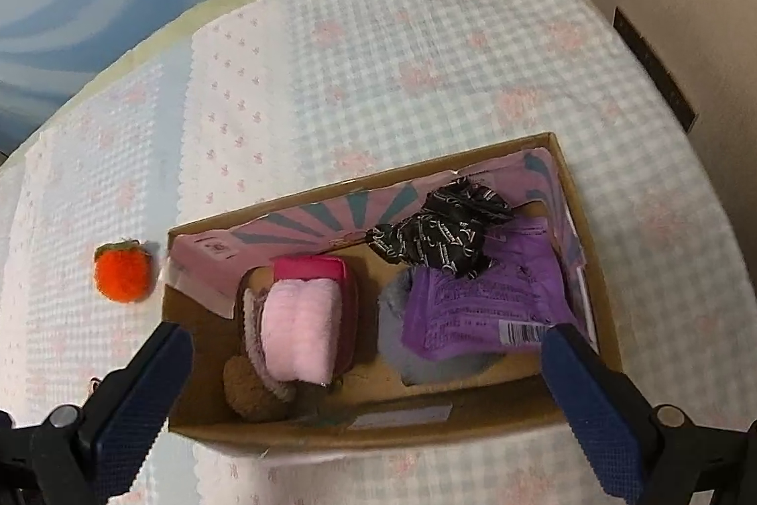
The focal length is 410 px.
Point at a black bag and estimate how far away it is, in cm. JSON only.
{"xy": [441, 239], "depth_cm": 24.3}
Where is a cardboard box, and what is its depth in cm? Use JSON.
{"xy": [364, 430], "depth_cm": 21.7}
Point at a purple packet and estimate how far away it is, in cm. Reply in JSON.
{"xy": [471, 302], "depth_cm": 22.4}
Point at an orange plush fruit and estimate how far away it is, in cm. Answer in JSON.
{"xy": [123, 272], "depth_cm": 39.4}
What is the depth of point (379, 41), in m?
0.429
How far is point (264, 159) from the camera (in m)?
0.424
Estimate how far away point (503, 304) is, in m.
0.221
